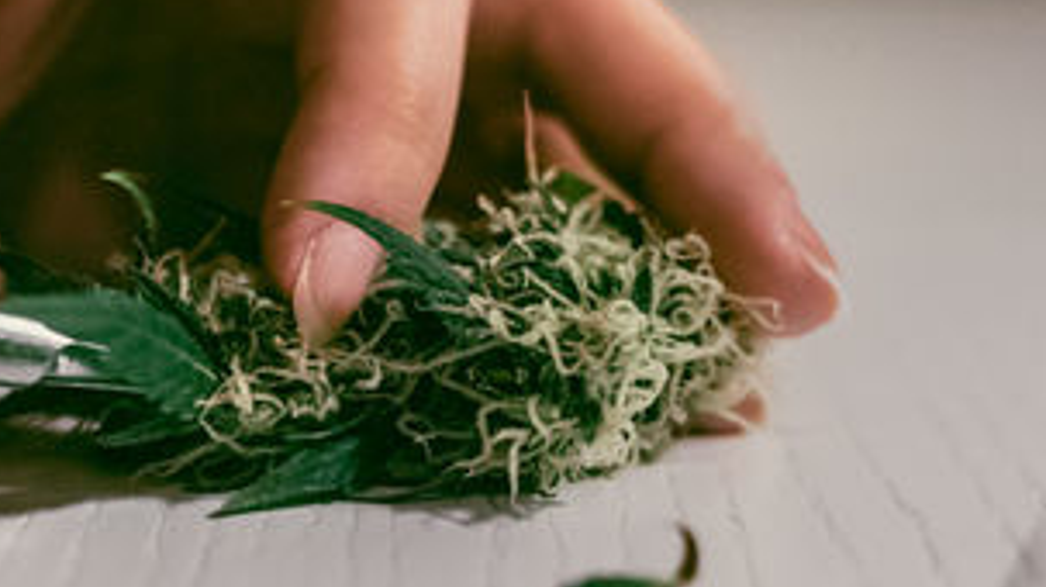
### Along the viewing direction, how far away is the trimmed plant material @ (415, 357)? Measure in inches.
8.3

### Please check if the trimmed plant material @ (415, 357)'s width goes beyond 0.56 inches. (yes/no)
Yes.

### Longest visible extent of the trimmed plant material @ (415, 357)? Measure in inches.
2.8

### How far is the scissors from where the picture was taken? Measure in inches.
8.4

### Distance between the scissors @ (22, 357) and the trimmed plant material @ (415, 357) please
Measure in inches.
1.5

